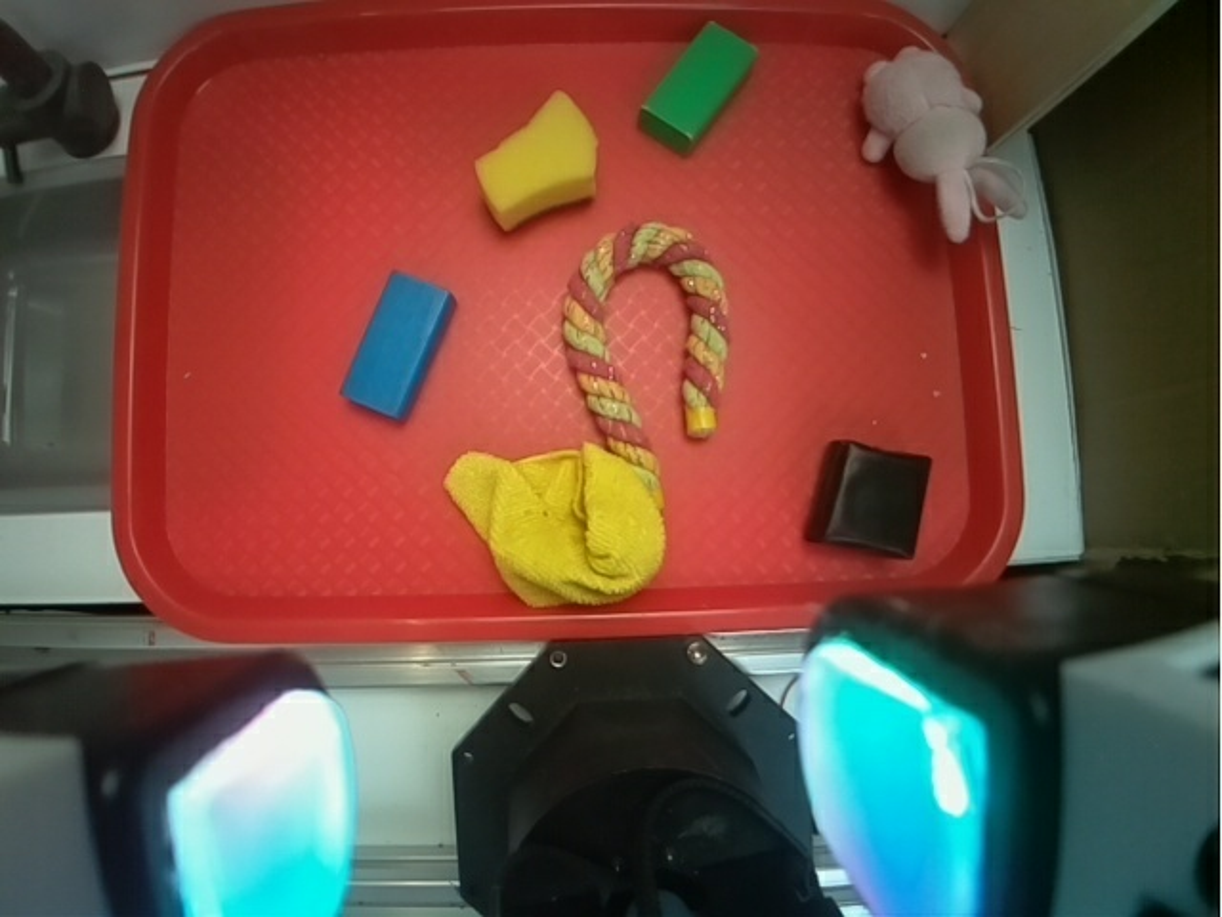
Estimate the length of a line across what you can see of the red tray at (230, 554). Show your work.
Physical size ~ 40.2 cm
Edge pixels: (119, 320), (1005, 320)
Apparent size = 1005 - 119 = 886 px
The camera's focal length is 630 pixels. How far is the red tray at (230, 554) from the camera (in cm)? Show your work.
Distance from the camera = focal length * physical size / apparent size = 630 * 40.2 / 886 = 28.6 cm
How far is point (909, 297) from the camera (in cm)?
29.3
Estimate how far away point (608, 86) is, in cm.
29.5
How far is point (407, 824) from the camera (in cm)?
27.6
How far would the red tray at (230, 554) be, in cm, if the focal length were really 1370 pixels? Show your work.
Distance from the camera = focal length * physical size / apparent size = 1370 * 40.2 / 886 = 62.2 cm
